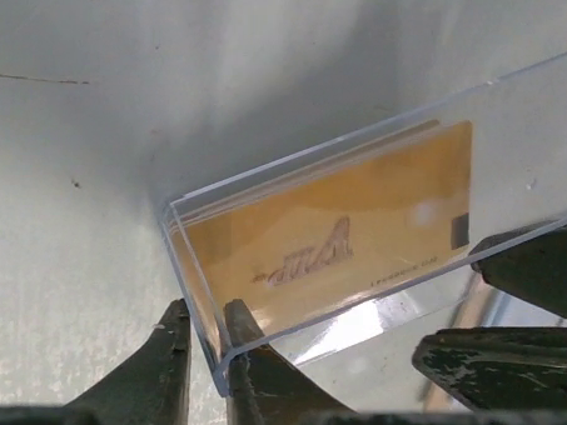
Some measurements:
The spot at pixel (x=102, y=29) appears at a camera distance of 122 millimetres.
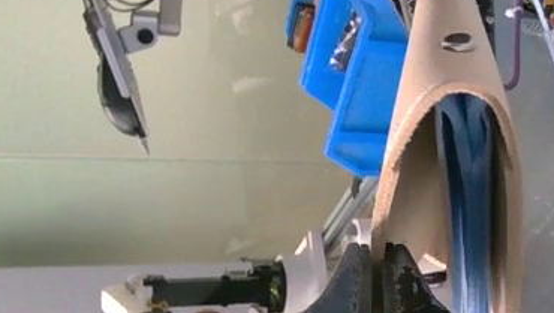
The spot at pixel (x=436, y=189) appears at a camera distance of 130 millimetres.
